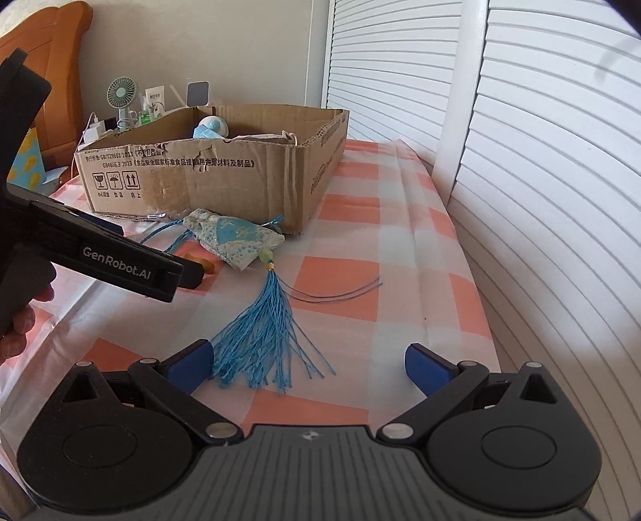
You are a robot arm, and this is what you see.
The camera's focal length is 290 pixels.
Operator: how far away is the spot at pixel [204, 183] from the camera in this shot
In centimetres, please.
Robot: 22
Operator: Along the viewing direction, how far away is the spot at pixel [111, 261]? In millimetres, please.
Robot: 115
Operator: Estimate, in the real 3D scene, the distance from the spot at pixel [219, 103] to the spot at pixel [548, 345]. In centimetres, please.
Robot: 110
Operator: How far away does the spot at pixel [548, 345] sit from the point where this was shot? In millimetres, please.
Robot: 227
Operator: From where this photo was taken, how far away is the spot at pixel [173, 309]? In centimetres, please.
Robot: 18
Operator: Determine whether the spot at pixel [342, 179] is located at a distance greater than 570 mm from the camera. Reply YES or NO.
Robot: NO
